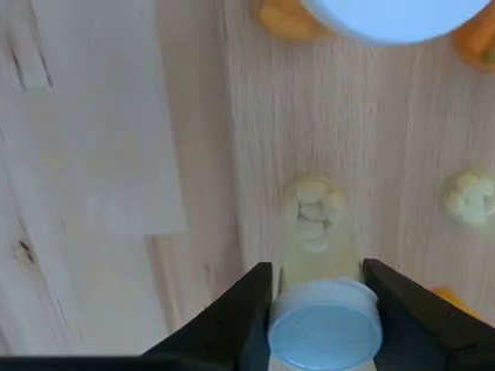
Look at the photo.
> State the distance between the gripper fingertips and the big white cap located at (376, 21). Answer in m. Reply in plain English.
The big white cap located at (376, 21) is located 0.069m from the end effector's fingertips.
